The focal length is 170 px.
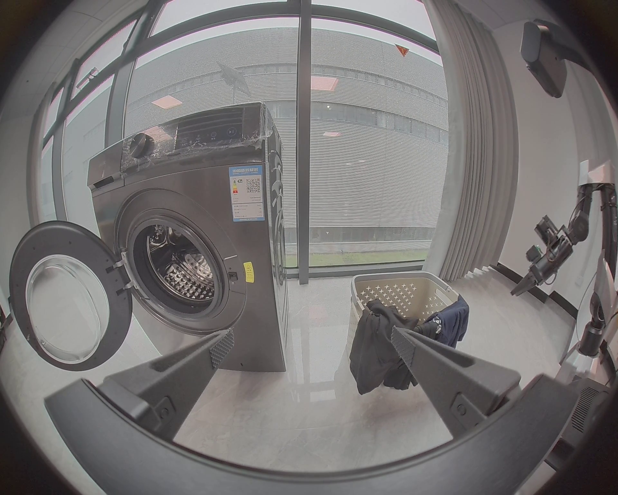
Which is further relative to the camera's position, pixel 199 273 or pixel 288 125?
pixel 288 125

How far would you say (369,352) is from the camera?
1.214 feet

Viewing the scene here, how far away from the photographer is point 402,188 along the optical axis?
3.611ft

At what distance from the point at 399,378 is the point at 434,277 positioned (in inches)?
15.93

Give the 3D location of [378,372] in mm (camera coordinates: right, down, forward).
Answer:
(183, 334, 358)

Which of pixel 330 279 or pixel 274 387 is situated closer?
pixel 274 387

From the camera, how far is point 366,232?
4.008 feet

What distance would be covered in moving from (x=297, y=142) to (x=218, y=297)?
83.9 cm

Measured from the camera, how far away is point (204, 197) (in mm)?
302

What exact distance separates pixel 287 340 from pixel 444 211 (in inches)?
51.38

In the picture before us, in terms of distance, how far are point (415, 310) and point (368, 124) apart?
44.45 inches

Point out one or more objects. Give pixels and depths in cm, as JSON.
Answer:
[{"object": "drum", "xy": [181, 267], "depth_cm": 63.2}]

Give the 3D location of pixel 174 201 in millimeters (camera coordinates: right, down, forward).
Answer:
(-300, -101, 303)

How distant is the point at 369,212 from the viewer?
3.809ft

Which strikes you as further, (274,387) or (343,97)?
(343,97)

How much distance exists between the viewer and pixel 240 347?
476mm

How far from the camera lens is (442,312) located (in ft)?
1.322

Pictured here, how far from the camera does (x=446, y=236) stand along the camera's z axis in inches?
38.83
